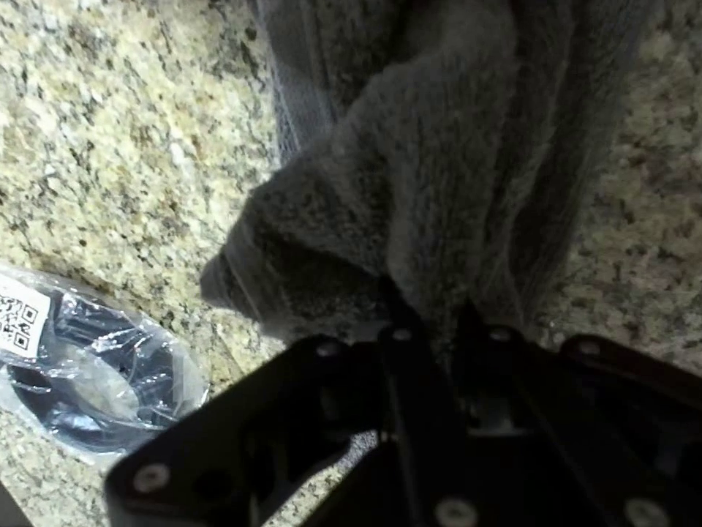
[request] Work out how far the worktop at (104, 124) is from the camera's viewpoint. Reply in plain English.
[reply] Somewhere near 11.1 inches.
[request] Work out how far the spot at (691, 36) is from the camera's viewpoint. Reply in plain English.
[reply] Somewhere near 8.1 inches.
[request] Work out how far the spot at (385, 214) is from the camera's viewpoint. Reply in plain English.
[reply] Somewhere near 6.0 inches.
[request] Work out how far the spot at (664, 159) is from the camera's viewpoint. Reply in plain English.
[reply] Somewhere near 9.0 inches.
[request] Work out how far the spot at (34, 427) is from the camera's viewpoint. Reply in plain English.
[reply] Somewhere near 17.3 inches.
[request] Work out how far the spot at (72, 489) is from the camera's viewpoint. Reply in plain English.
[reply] Somewhere near 18.6 inches.
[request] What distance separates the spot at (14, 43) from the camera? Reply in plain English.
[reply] About 10.6 inches from the camera.
